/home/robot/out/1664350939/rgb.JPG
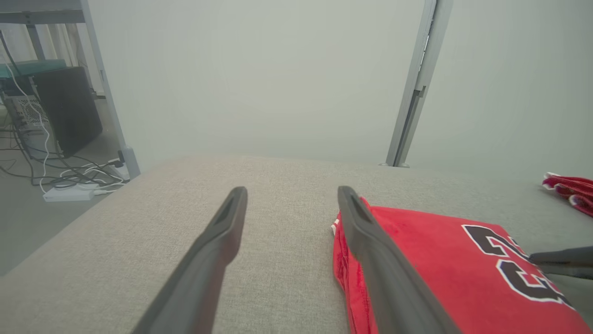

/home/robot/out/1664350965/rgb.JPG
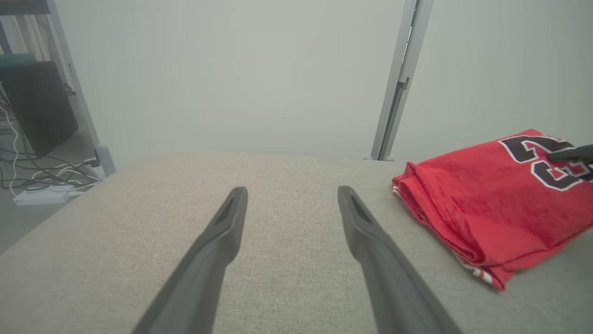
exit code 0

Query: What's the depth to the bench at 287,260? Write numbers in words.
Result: Nine inches.
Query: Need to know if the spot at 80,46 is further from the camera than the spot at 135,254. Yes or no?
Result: Yes.
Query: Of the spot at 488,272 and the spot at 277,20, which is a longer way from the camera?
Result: The spot at 277,20.
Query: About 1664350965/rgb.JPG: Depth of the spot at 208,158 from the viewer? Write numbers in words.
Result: Seventeen inches.
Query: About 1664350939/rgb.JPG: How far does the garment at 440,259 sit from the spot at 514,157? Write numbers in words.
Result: Thirty-three inches.
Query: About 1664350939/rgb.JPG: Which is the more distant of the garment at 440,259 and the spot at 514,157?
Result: The spot at 514,157.
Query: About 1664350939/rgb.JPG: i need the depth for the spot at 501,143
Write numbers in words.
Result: Twenty-nine inches.
